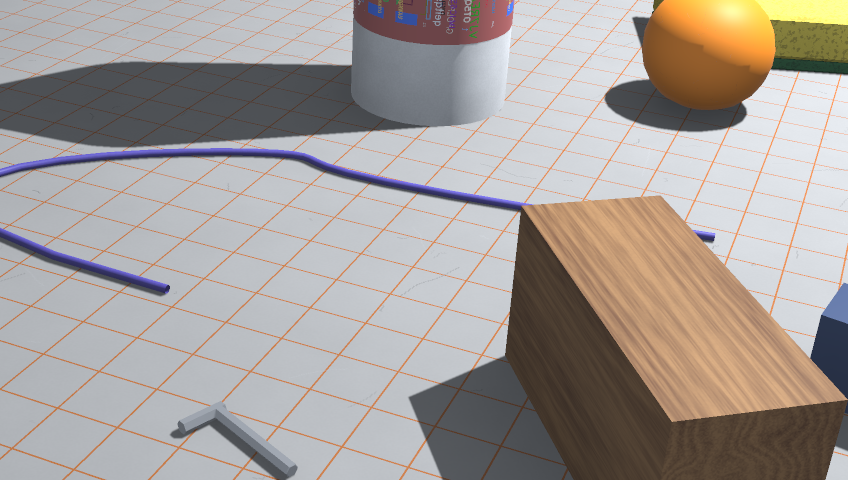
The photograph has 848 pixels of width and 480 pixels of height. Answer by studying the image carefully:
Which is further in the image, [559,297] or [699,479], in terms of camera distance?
[559,297]

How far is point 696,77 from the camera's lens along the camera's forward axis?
578 millimetres

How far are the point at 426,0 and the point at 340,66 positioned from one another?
3.96 inches

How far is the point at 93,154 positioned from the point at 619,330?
280 millimetres

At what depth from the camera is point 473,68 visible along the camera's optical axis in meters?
0.56

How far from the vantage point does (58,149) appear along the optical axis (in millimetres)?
528

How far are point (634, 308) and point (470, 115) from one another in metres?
0.26

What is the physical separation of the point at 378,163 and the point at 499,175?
0.05 metres

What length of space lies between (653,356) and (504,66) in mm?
292

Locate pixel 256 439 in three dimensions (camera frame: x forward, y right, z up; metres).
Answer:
(0.359, -0.049, -0.059)

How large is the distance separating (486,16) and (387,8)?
4.5 cm

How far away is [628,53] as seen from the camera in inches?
26.50

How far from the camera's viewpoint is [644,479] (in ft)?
1.01

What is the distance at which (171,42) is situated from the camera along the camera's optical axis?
648mm

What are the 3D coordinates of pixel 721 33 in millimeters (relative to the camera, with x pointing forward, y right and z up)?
(570, 139, 96)

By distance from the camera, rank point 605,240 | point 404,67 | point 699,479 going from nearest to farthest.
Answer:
point 699,479, point 605,240, point 404,67

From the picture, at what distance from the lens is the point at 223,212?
487 millimetres

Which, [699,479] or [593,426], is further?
[593,426]

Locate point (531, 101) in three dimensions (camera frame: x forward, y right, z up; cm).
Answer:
(60.6, 5.3, 6.8)

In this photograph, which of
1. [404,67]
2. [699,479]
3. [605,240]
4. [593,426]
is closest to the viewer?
[699,479]

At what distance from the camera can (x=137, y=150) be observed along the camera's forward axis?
1.721ft

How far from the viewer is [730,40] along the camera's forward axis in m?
0.57
